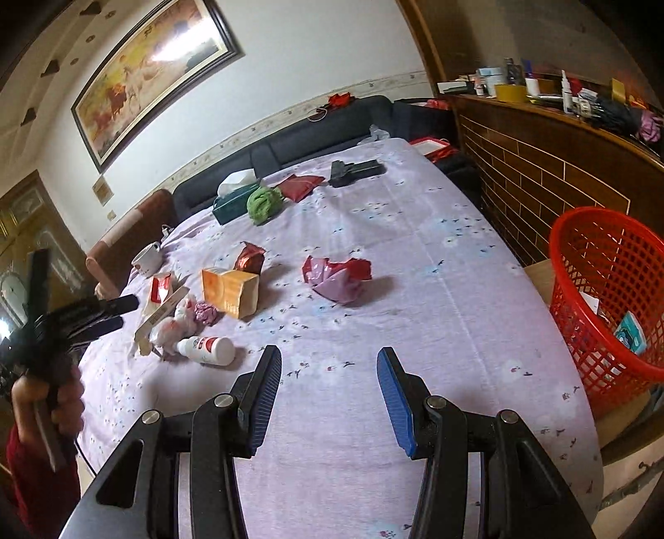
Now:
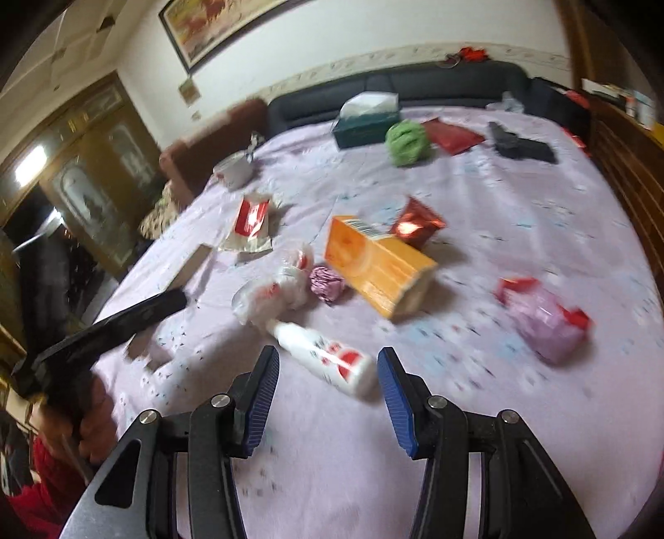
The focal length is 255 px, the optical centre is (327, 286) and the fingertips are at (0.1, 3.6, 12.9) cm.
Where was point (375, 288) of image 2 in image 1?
[228, 303]
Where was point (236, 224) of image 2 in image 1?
[151, 296]
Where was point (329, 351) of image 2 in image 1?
[201, 342]
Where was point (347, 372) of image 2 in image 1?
[211, 348]
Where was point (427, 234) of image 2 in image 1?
[255, 261]
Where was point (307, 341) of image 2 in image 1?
[191, 342]
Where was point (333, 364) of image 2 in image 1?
[204, 347]
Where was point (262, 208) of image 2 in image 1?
[167, 281]
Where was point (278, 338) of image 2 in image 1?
[179, 350]
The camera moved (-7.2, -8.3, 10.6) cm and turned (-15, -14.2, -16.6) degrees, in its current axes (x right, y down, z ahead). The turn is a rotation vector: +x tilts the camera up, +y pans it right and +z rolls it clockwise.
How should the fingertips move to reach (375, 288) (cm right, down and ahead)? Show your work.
Same point in image 1: (228, 303)
Lens distortion: too large to triangulate
Depth ≈ 19.8 cm
Right of the camera = (x − centre x) × depth ÷ focal length = (375 − 327) × 19.8 ÷ 255 = 3.7 cm
Down from the camera = (y − centre y) × depth ÷ focal length = (288 − 286) × 19.8 ÷ 255 = 0.2 cm
Offset = (right, down, depth) − fingertips = (3.7, 0.2, 19.8) − (0.1, 3.6, 12.9) = (3.6, -3.4, 6.9) cm
Would closing now pinch that exact spot? no
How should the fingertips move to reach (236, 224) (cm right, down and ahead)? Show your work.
Same point in image 1: (151, 296)
Lens distortion: too large to triangulate
Depth ≈ 32.3 cm
Right of the camera ≈ -12.2 cm
Down from the camera ≈ -8.3 cm
Offset = (right, down, depth) − fingertips = (-12.2, -8.3, 32.3) − (0.1, 3.6, 12.9) = (-12.3, -11.9, 19.4) cm
Would closing now pinch that exact spot? no
